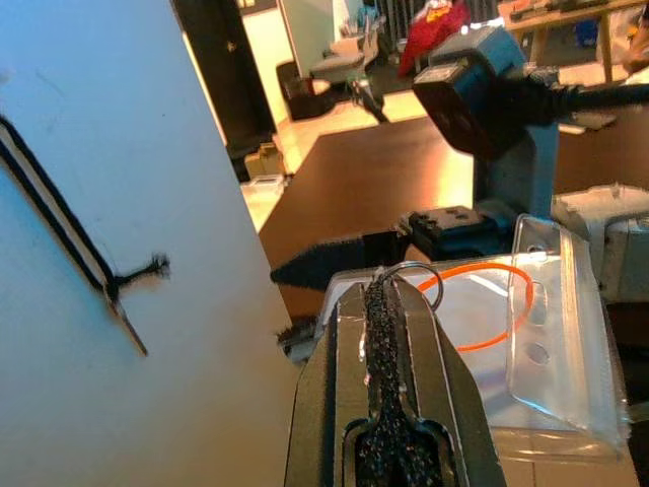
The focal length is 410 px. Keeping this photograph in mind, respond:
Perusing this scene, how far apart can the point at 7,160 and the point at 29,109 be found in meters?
0.03

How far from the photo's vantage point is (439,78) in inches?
7.05

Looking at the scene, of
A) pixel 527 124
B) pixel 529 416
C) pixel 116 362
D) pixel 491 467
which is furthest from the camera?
pixel 116 362

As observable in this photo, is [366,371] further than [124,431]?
No

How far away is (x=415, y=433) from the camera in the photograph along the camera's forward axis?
0.210 feet

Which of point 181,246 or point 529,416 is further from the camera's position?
point 181,246

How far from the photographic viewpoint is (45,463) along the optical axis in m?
0.19

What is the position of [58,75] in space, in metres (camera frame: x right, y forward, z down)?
(-0.133, 0.202, -0.083)

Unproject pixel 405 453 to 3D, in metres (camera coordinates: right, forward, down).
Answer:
(0.012, 0.062, 0.032)

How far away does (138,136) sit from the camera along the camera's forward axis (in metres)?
0.25

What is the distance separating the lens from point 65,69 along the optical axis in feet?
0.68

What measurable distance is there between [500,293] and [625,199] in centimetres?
11.6

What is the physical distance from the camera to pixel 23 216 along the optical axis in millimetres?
184

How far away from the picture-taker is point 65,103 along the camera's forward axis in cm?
20.5

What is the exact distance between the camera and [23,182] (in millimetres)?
183

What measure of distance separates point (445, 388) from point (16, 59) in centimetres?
22.5

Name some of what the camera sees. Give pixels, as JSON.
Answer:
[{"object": "metal split ring", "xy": [415, 277]}]

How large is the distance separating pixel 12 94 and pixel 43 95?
0.045ft
